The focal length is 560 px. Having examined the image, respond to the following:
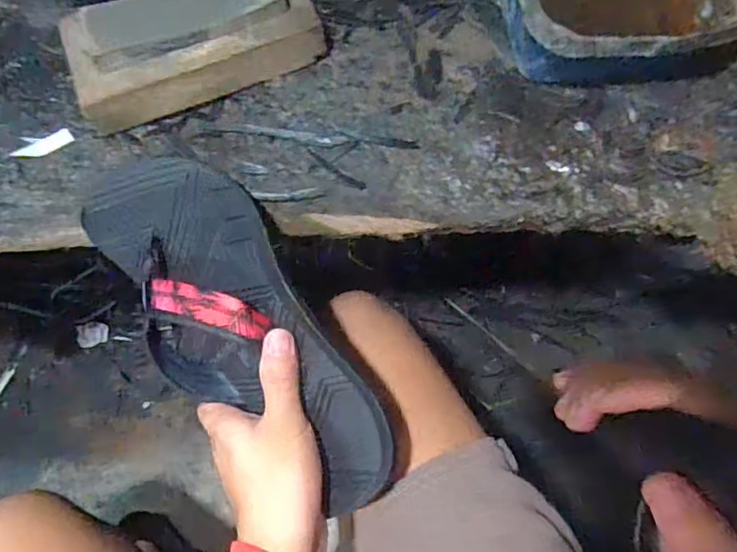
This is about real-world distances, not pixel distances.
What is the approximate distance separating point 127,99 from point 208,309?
18.8cm

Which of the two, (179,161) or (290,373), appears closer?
(290,373)

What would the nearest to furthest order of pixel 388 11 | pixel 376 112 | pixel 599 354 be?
pixel 376 112 → pixel 388 11 → pixel 599 354

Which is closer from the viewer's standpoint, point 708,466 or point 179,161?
point 179,161

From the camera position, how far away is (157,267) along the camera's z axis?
15.61 inches

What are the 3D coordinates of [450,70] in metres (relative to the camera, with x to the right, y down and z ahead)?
(0.067, -0.170, 0.465)

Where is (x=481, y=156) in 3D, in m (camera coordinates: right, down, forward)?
(0.085, -0.092, 0.434)

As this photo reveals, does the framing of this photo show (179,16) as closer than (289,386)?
No

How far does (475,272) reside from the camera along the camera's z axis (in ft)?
3.385

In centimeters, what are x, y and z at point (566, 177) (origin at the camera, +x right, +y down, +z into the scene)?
(14.7, -7.4, 43.0)

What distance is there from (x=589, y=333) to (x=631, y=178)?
68.2 centimetres

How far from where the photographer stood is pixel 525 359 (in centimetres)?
105.1

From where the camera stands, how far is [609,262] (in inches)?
42.03

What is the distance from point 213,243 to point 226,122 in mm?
103

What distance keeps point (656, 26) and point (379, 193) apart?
27.8 centimetres

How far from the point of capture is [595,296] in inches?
42.45

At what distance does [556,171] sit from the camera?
43.1 cm

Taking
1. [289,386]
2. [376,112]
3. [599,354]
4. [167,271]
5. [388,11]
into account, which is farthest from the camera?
[599,354]

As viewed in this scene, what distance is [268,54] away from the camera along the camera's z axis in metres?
0.424

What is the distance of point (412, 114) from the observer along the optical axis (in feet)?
1.458

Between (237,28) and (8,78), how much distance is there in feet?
0.676

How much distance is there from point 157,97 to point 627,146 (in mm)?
362

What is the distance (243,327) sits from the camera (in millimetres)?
324
